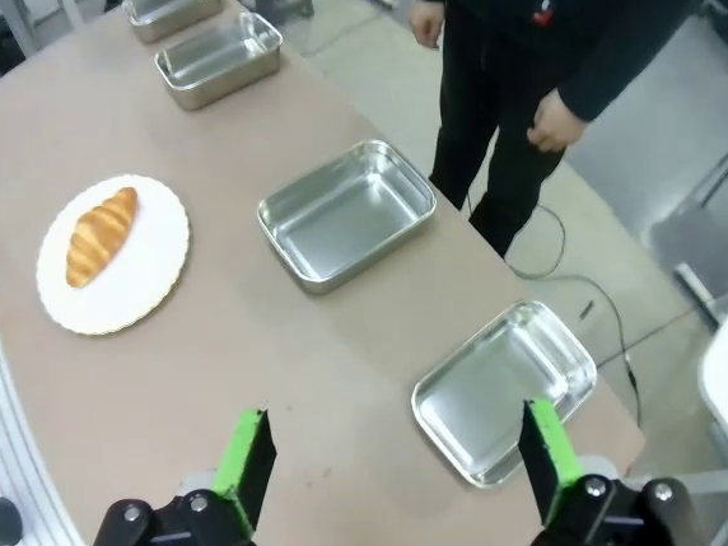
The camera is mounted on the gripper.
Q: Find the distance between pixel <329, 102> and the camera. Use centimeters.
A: 64.6 cm
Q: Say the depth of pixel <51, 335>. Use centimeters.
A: 48.1 cm
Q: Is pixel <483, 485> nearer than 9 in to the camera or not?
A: no
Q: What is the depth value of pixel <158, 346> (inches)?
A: 19.1 in
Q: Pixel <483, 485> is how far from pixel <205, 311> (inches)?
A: 14.0 in
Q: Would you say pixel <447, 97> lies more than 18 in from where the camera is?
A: yes
